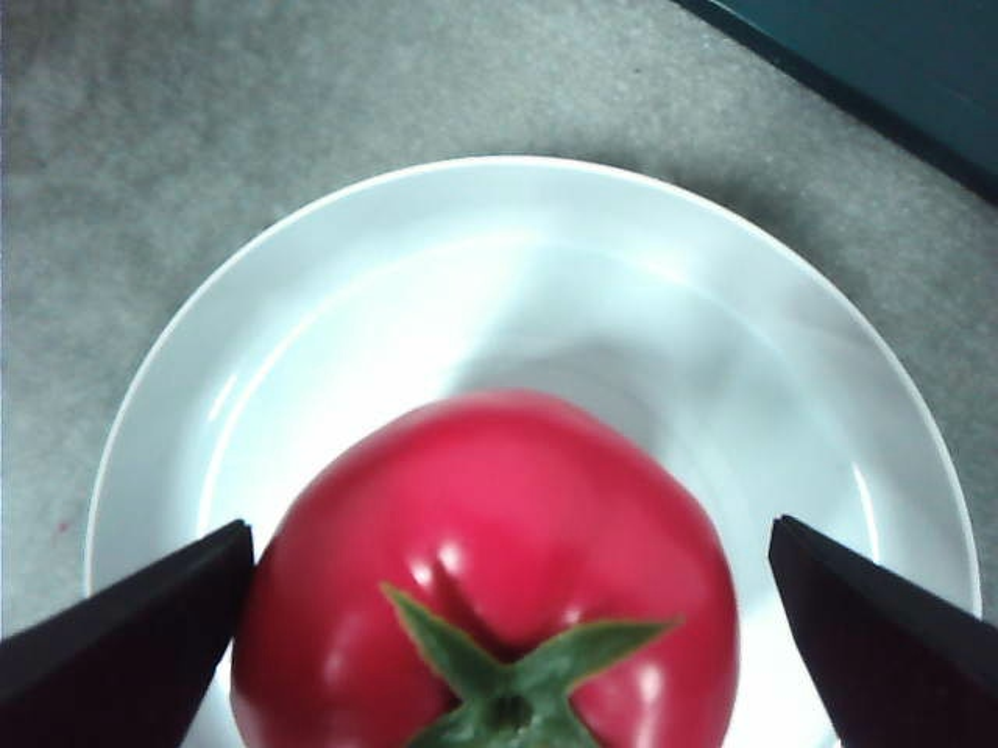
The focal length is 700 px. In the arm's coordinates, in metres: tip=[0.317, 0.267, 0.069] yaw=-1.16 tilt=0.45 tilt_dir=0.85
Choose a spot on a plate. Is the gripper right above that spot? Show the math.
Plate: at (590, 284)
Spot straight below the gripper: (517, 540)
Gap right in the picture ≈ 0.009 m
Gap up in the picture ≈ 0.051 m
Picture right, in the arm's axes = (cos(yaw), sin(yaw)) = (cos(-1.16), sin(-1.16)) = (0.399, -0.917)
Picture up, in the arm's axes = (-sin(yaw), cos(yaw)) = (0.917, 0.399)
Move = gap right × picture right + gap up × picture up = 0.009 × (0.399, -0.917) + 0.051 × (0.917, 0.399) = (0.050, 0.012) m
New position = tip + move = (0.317, 0.267) + (0.050, 0.012) = (0.367, 0.279) m
Length of the move = √(0.050² + 0.012²) = 0.051 m
Lined up (within 0.02 m)? 0.051 ≥ 0.02, so no
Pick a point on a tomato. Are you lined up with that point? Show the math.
Tomato: at (521, 522)
Spot straight below the gripper: (517, 540)
Gap right in the picture ≈ 0.006 m
Gap up in the picture ≈ 0.008 m
Picture right, in the arm's axes = (cos(yaw), sin(yaw)) = (cos(-1.16), sin(-1.16)) = (0.399, -0.917)
Picture up, in the arm's axes = (-sin(yaw), cos(yaw)) = (0.917, 0.399)
Move = gap right × picture right + gap up × picture up = 0.006 × (0.399, -0.917) + 0.008 × (0.917, 0.399) = (0.010, -0.002) m
New position = tip + move = (0.317, 0.267) + (0.010, -0.002) = (0.327, 0.265) m
Length of the move = √(0.010² + (-0.002)²) = 0.010 m
Lined up (within 0.02 m)? 0.010 < 0.02, so yes
